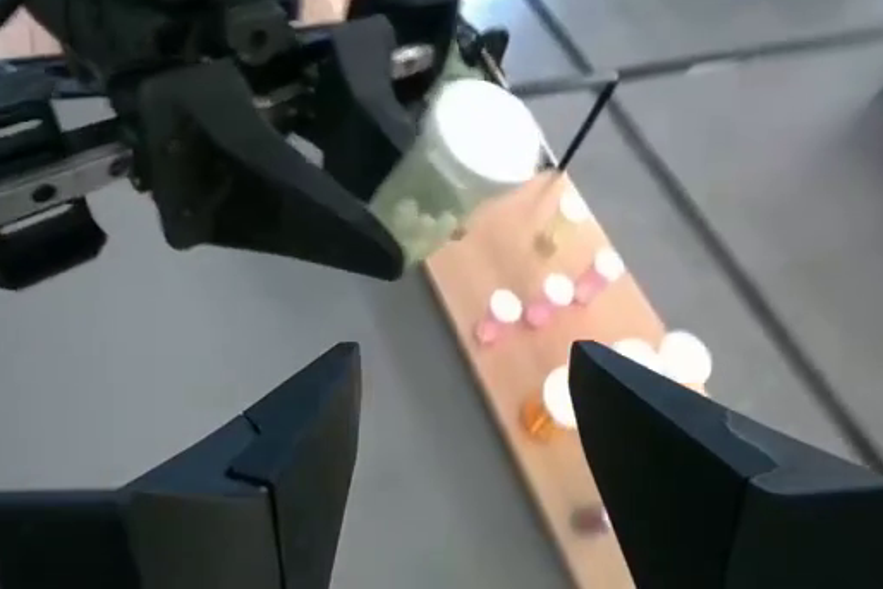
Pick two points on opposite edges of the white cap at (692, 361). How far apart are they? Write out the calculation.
Actual size: about 4.5 cm
Opposite edges: (660, 345), (710, 370)
Apparent size = sqrt((710 - 660)^2 + (370 - 345)^2) = 56 px
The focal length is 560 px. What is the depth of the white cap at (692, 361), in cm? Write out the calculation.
Distance from the camera = focal length * actual size / apparent size = 560 * 4.5 / 56 = 45.0 cm
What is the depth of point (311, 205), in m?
0.15
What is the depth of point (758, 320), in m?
1.69
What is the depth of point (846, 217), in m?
1.98
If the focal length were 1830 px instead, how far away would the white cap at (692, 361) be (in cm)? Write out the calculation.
Distance from the camera = focal length * actual size / apparent size = 1830 * 4.5 / 56 = 147.1 cm
